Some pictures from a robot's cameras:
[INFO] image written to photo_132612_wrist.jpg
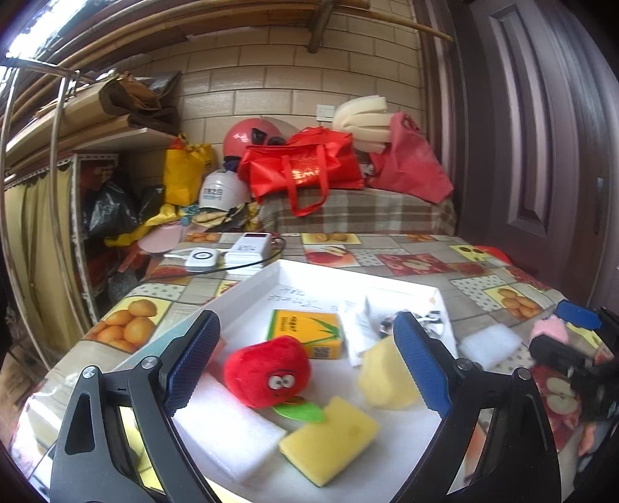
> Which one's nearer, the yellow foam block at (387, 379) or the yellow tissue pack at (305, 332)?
yellow foam block
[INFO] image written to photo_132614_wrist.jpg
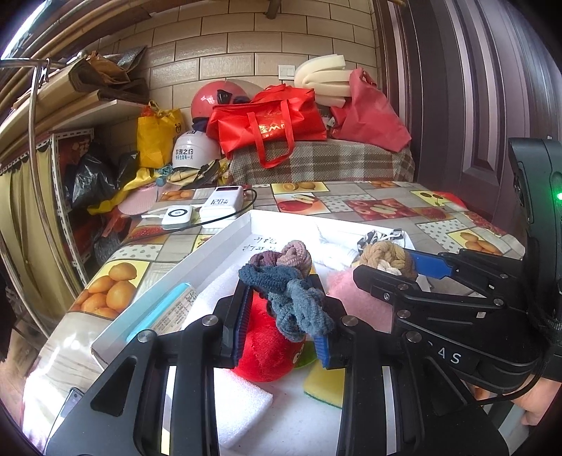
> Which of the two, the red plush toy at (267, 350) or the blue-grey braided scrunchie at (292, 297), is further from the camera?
red plush toy
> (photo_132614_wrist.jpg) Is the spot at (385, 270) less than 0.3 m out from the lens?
yes
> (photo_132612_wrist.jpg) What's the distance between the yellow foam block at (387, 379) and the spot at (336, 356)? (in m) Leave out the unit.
0.07
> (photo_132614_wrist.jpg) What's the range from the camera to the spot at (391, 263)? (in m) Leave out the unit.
0.15
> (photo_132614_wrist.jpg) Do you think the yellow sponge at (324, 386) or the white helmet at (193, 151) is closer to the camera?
yellow sponge
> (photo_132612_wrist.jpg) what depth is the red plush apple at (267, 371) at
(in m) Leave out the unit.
0.14
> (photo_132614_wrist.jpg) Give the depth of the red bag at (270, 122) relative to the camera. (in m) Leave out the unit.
0.67
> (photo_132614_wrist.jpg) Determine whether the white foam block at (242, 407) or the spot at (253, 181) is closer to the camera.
white foam block at (242, 407)
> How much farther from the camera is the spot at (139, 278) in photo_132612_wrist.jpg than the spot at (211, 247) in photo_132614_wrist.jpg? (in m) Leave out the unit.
0.51
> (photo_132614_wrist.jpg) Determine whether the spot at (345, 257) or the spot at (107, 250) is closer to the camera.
spot at (345, 257)
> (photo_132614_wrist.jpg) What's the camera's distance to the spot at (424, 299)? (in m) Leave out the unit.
0.09
